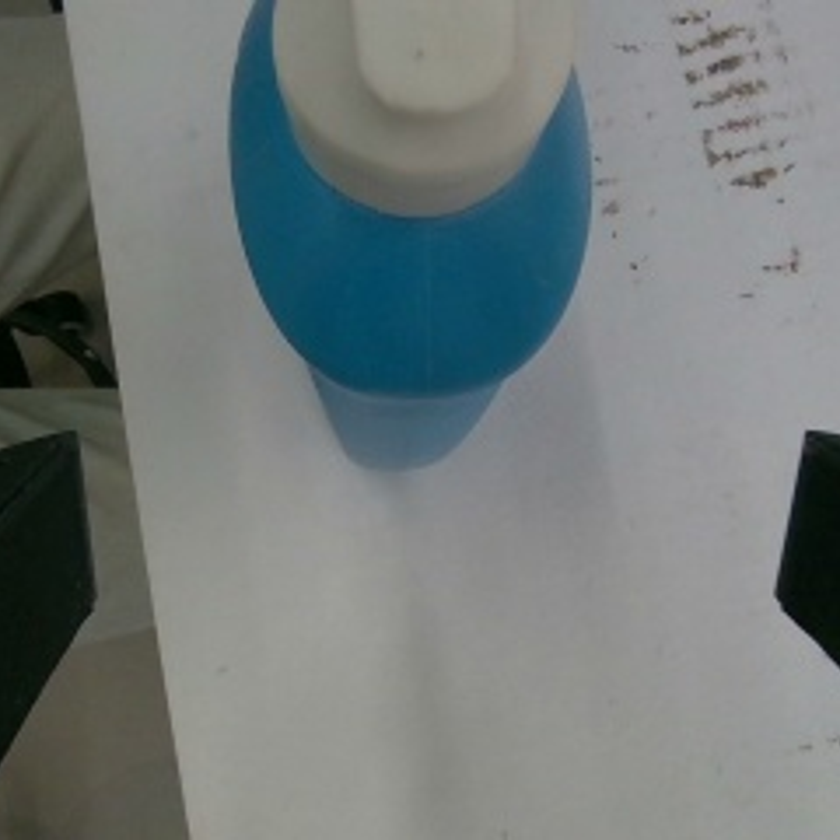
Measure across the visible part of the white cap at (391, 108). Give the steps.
True size ≈ 2.8 cm
Edge pixels: (288, 108), (554, 108)
Size in the image = 554 − 288 = 266 px
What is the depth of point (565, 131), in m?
0.10
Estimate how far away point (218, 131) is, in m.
0.28
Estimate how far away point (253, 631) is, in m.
0.26
